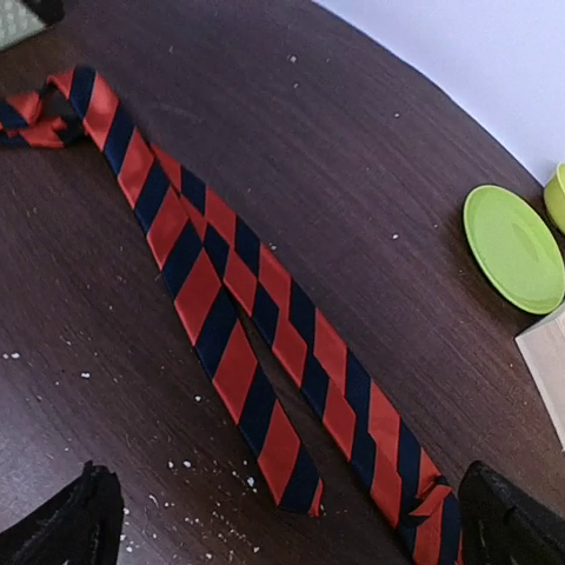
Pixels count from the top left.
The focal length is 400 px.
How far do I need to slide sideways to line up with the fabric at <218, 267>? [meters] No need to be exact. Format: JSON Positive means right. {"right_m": -0.05}
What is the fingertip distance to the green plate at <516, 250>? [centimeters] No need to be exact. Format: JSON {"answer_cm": 39}
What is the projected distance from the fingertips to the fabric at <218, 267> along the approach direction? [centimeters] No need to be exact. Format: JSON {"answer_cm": 20}
